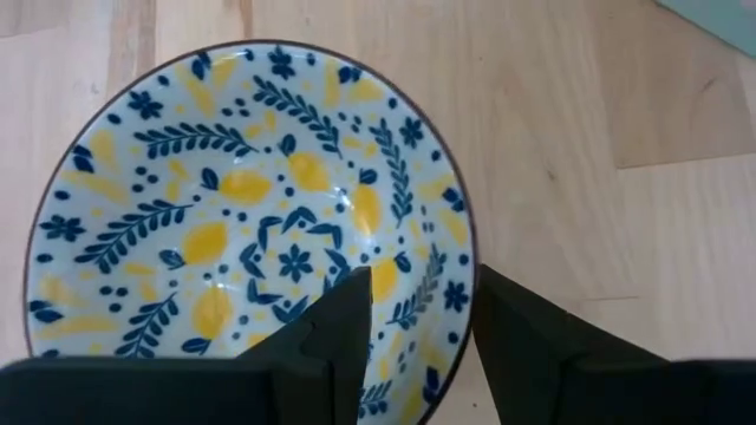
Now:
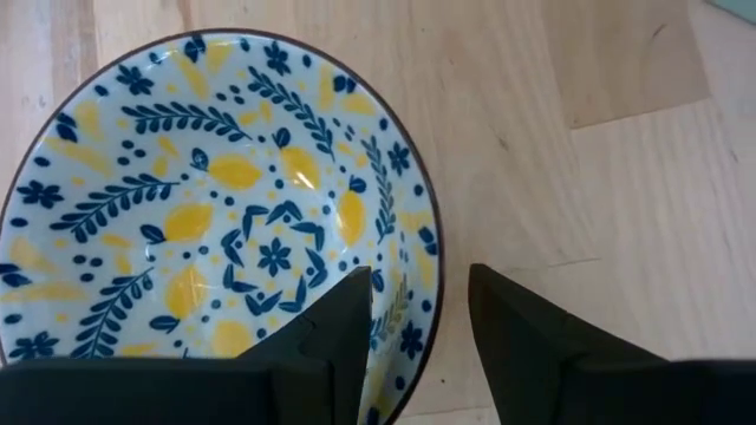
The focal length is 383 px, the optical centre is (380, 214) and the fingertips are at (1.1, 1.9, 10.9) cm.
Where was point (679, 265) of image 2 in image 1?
[719, 310]
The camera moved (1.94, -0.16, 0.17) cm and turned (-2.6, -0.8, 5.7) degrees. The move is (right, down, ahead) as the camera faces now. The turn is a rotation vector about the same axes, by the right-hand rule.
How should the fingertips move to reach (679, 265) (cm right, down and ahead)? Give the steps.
In image 1: (719, 310)
Lens distortion: small
Without the rotation = (719, 310) rotated by (2.6, 0.8, -5.7) degrees = (733, 258)
Shift in x = 733 − 679 = 54 px
Pixels from centre = 733 − 380 = 353 px
Depth = (focal length × move right − pixels from centre × move ahead) / shift = (383 × 1.94 − 353 × 0.17) / 54 = (743.02 − 60.01) / 54 = 683.01 / 54 = 12.6 cm
Right of the camera ≈ 10.0 cm
Down from the camera ≈ 1.7 cm
From the fingertips = (right, down, depth) − fingertips = (10.0, 1.7, 12.6) − (1.1, 1.9, 10.9) = (8.9, -0.2, 1.7) cm
Between the fingers? no
